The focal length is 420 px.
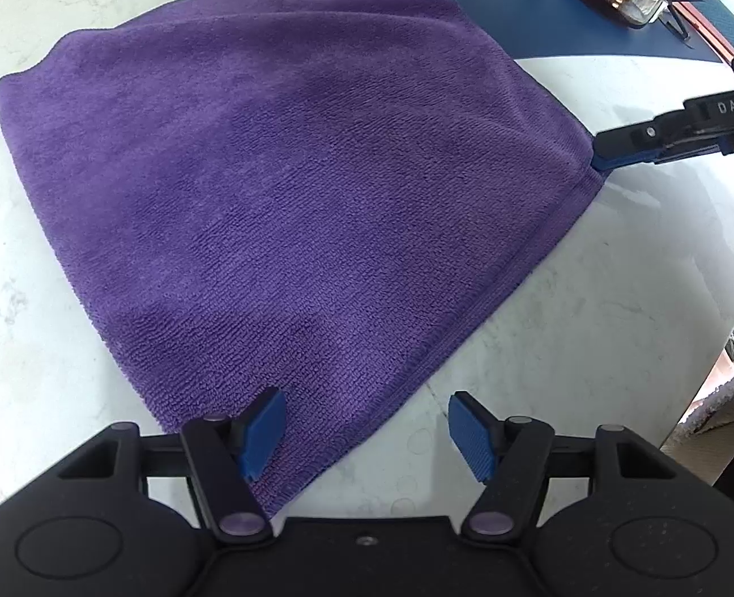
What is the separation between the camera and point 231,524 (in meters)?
0.06

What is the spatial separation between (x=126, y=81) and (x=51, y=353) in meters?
0.17

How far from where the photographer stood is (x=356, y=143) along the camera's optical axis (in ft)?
0.70

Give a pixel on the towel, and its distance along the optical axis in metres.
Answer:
(290,195), 0.196 metres

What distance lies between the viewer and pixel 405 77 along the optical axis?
23.8 centimetres

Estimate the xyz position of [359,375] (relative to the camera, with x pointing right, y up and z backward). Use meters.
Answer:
(-0.003, -0.032, -0.175)

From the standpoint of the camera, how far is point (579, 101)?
0.971 ft

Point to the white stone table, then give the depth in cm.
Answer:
(585, 337), 20.9 cm

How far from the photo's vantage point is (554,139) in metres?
0.25

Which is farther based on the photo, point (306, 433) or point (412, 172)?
point (412, 172)

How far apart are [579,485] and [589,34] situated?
0.46 meters

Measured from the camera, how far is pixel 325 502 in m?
0.16

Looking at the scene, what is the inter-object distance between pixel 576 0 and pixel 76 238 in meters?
0.60

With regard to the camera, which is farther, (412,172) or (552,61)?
(552,61)

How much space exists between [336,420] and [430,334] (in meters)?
0.06

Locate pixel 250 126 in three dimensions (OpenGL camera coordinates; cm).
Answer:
(-6.1, 9.0, -20.4)

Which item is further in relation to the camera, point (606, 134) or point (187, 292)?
point (606, 134)

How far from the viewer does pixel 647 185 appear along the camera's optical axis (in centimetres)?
27.6

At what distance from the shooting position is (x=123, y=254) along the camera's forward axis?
171 mm
